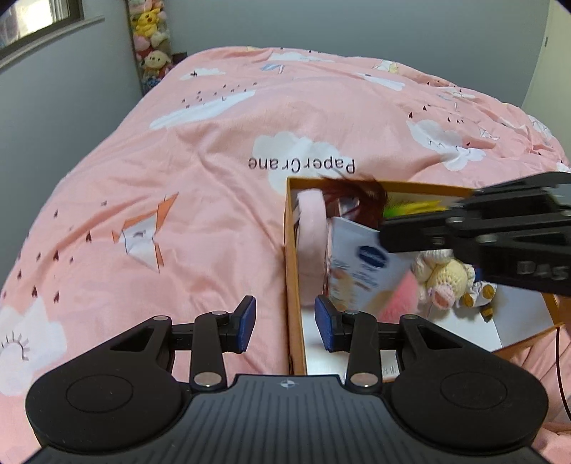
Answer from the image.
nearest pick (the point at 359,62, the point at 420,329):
the point at 420,329
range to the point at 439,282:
271 millimetres
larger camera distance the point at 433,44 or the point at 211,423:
the point at 433,44
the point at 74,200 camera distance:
325 millimetres
